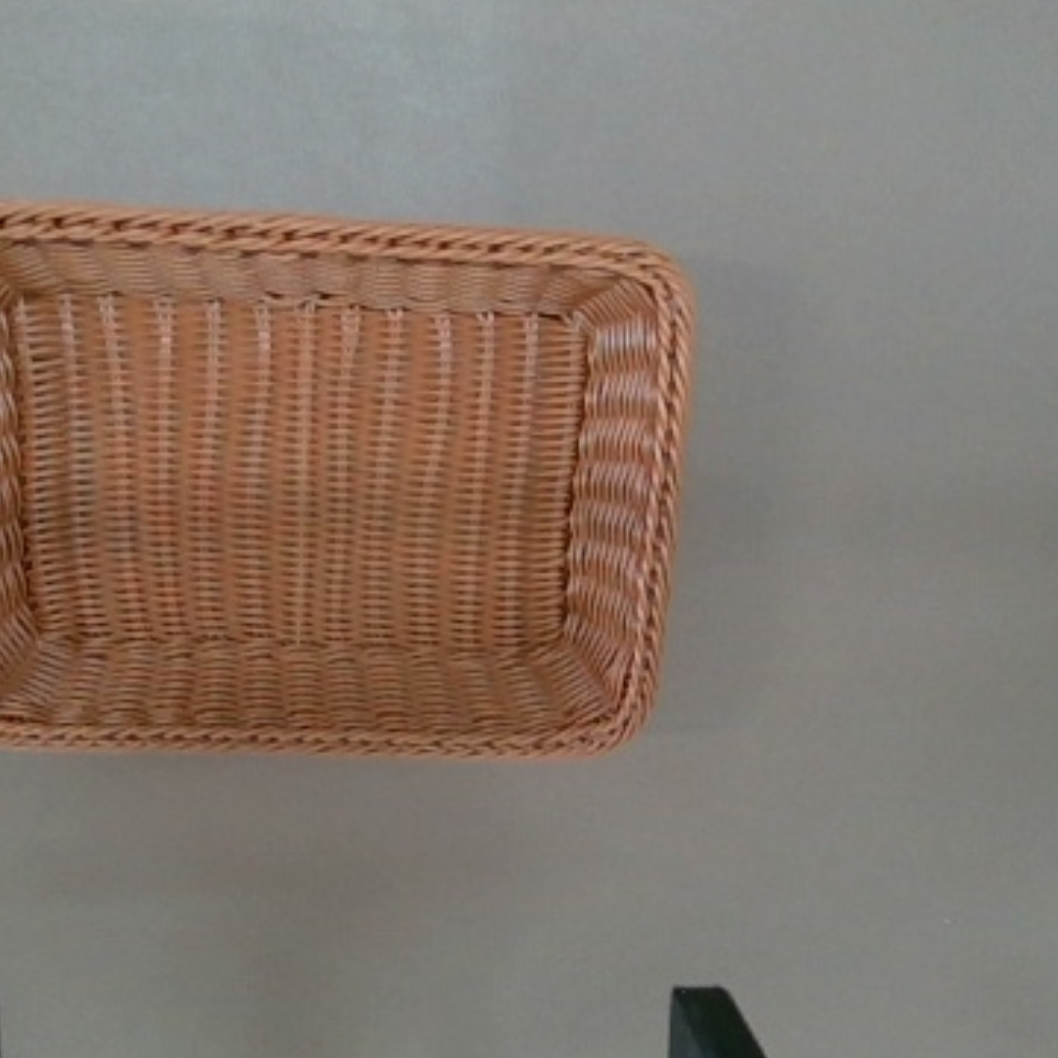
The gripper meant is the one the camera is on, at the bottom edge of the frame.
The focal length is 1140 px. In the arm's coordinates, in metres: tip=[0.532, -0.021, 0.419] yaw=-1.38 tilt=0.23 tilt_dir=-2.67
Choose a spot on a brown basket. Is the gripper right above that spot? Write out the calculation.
Brown basket: pixel (265, 483)
Where the gripper would land: (330, 450)
Error right in the picture ≈ -0.031 m
Error up in the picture ≈ -0.015 m
Picture right, in the arm's axes = (cos(yaw), sin(yaw)) = (cos(-1.38), sin(-1.38)) = (0.190, -0.982)
Picture up, in the arm's axes = (-sin(yaw), cos(yaw)) = (0.982, 0.190)
Move = error right · picture right + error up · picture up = -0.031 · (0.190, -0.982) + (-0.015) · (0.982, 0.190) = (-0.021, 0.028) m
New position = tip + move = (0.532, -0.021) + (-0.021, 0.028) = (0.511, 0.007) m
Distance to move = √((-0.021)² + 0.028²) = 0.035 m
Lined up (within 0.02 m)? 0.035 ≥ 0.02, so no
